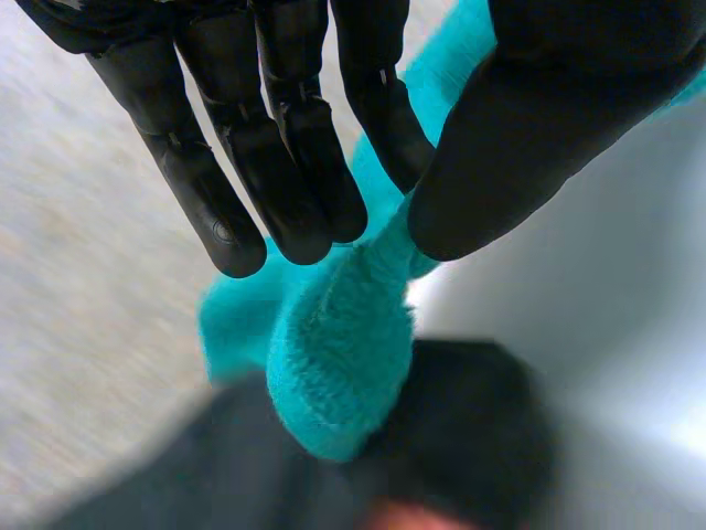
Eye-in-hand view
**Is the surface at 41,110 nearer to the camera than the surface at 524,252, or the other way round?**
The surface at 524,252.

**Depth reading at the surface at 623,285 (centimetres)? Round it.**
28cm.

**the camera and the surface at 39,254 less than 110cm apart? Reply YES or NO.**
YES.

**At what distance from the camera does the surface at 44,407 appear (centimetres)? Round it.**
53cm.

